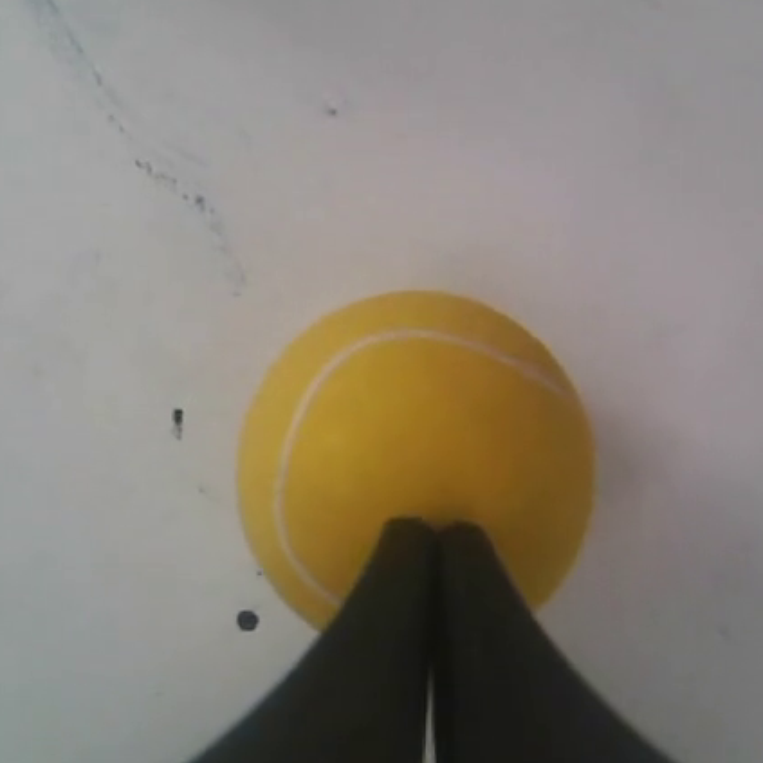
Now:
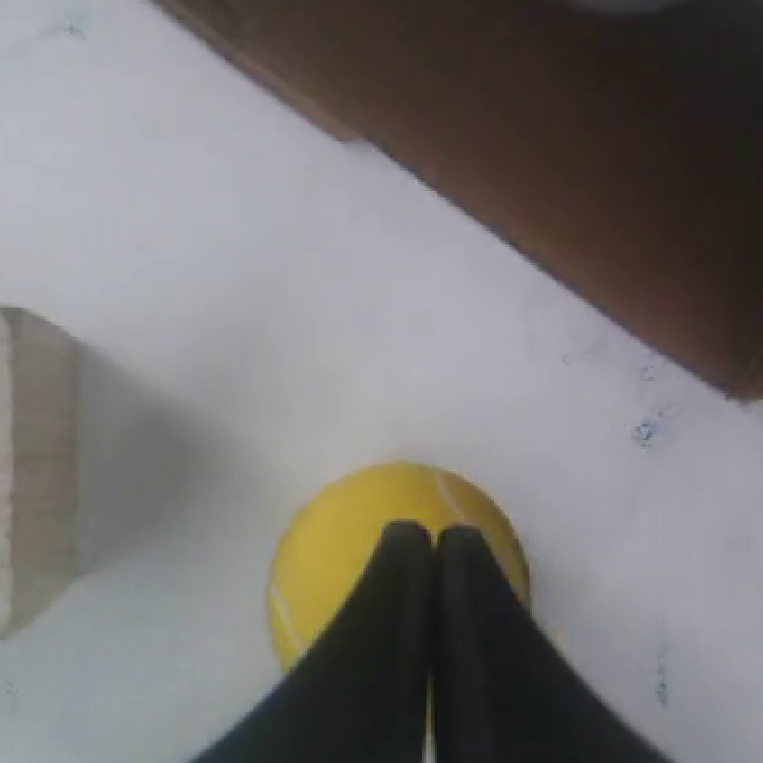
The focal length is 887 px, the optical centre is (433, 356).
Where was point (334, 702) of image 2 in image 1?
on the gripper
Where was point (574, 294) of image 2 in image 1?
out of view
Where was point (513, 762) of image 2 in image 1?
on the gripper
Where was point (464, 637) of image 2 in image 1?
on the gripper
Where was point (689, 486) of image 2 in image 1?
out of view
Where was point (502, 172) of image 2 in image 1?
out of view
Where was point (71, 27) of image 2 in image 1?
out of view
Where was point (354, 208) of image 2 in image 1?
out of view
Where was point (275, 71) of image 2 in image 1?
out of view
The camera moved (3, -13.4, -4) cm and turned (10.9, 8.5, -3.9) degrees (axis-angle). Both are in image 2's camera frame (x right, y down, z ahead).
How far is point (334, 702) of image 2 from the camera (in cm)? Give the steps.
In image 1: it moves with the camera, so can't triangulate
Depth ≈ 7.5 cm
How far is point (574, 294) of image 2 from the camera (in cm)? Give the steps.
In image 1: out of view, so can't triangulate
Depth ≈ 24.4 cm
